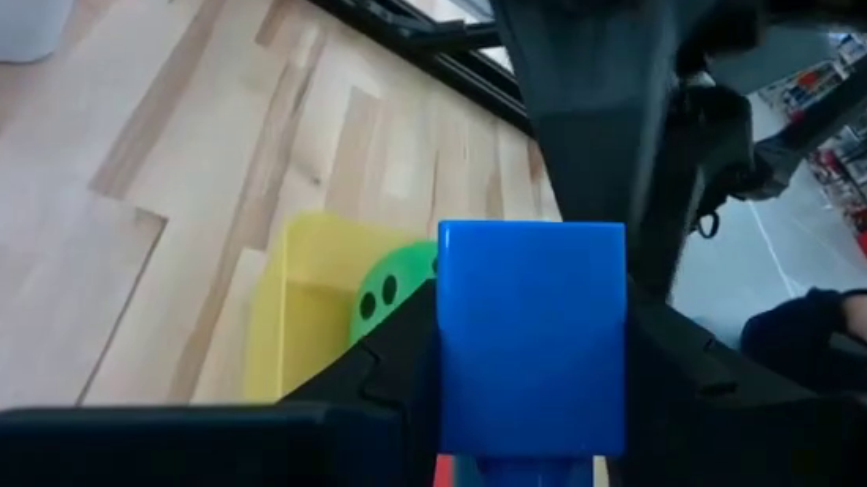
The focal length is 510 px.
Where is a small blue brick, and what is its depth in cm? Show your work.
Pixel: (532, 308)
Edges: (532, 223), (532, 456)
Apparent size = 456 - 223 = 233 px
Real size: about 3.7 cm
Distance = focal length * real size / apparent size = 510 * 3.7 / 233 = 8.1 cm
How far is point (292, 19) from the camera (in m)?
0.46
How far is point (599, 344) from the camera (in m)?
0.09
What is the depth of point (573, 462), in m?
0.08
